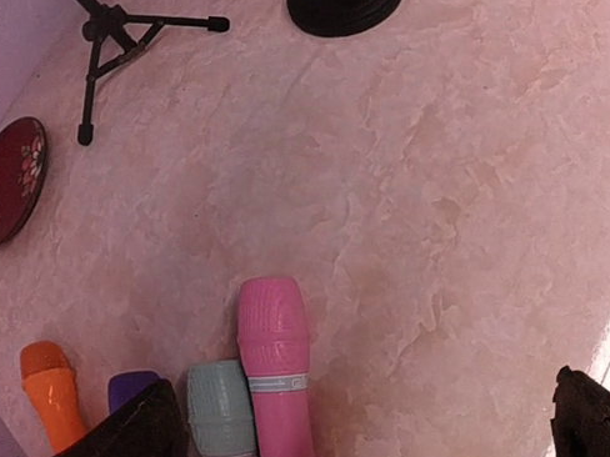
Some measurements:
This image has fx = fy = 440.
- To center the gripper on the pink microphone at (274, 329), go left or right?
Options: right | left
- left
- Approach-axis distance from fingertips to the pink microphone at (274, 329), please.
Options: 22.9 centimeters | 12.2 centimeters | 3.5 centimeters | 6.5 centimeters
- 12.2 centimeters
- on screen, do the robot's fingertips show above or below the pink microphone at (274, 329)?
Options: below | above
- below
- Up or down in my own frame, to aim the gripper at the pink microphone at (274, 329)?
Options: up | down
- down
